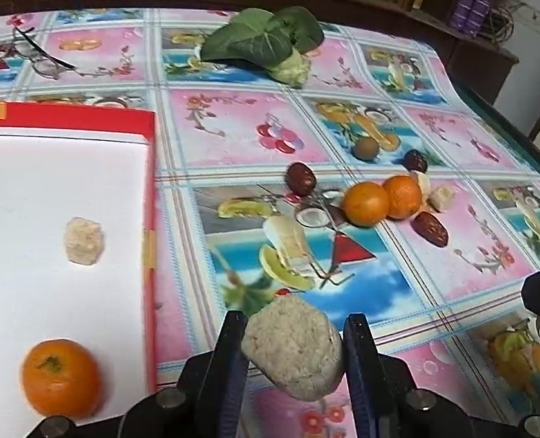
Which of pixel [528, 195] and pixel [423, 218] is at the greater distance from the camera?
pixel [528, 195]
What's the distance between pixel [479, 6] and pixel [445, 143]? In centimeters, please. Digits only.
118.4
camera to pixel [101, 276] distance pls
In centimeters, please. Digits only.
18.6
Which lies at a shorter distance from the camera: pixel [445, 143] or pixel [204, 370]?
pixel [204, 370]
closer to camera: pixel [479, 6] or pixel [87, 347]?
pixel [87, 347]
